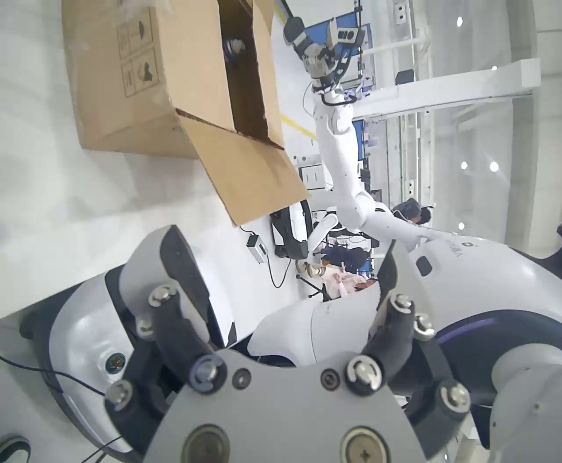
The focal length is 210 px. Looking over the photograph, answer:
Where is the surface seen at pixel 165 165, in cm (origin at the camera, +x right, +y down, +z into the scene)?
(-21.5, -11.8, 36.5)

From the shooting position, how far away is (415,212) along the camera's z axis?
6.459 ft

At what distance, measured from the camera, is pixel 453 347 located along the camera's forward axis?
28.5 centimetres

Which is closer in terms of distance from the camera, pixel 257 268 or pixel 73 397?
pixel 73 397

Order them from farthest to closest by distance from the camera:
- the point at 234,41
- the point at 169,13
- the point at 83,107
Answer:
the point at 234,41 > the point at 83,107 > the point at 169,13

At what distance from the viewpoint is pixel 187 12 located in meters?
0.20

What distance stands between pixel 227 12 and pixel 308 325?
62.9cm

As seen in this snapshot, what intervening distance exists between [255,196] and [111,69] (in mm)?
204

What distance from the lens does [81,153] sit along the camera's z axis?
24.7 centimetres

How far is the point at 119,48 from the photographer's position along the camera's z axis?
195 millimetres

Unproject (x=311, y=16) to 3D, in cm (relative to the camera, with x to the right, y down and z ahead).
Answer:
(39.0, -337.6, 306.2)

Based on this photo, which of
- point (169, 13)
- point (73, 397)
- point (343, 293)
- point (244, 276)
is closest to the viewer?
point (169, 13)

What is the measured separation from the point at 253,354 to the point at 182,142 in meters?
0.50

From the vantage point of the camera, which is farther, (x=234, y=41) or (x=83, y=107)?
(x=234, y=41)

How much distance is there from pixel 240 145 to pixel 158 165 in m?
0.17

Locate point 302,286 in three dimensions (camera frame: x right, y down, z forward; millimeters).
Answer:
(244, 818, 3154)

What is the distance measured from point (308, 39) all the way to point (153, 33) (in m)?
0.43

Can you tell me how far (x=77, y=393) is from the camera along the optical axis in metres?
0.46

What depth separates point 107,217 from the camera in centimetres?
27.4

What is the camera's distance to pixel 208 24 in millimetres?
234

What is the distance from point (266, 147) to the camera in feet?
1.23

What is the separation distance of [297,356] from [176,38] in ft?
1.75

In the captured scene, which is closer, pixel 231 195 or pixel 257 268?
pixel 231 195
